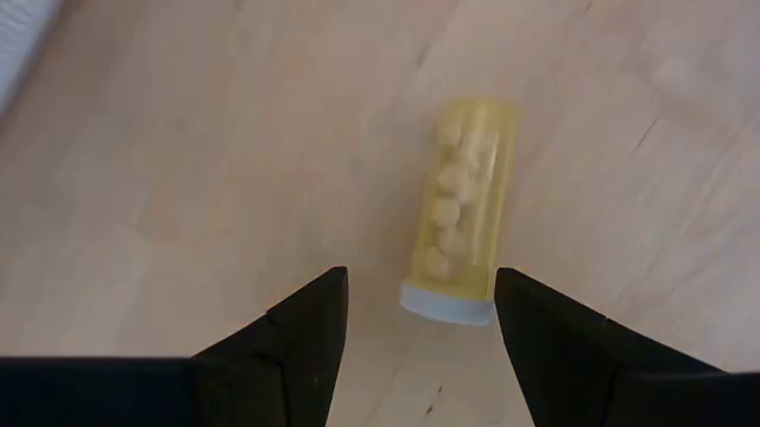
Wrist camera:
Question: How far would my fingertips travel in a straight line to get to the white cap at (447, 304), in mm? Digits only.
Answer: 10

